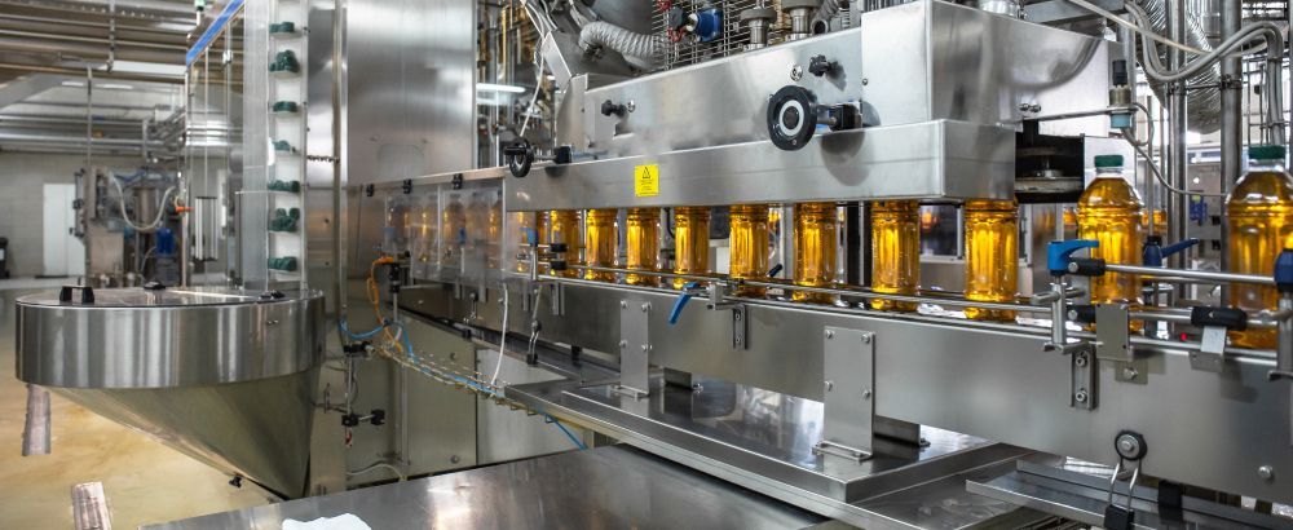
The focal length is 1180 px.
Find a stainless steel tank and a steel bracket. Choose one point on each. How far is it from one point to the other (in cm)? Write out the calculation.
Stainless steel tank: pixel (188, 370), depth ~ 304.6 cm
Steel bracket: pixel (848, 394), depth ~ 181.0 cm
Gap in the image plane ~ 149.4 cm
Depth gap = 304.6 - 181.0 = 123.6 cm
Straight-line distance = sqrt(gap in the image plane**2 + depth gap**2) = sqrt(149.4**2 + 123.6**2) = 193.9 cm
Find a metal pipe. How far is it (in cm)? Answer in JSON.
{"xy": [1191, 274], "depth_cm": 139.7}
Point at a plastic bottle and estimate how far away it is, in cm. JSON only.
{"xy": [1112, 232], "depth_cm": 160.8}
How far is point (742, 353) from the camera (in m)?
2.023
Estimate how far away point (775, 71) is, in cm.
189.3
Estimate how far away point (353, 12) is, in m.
3.911
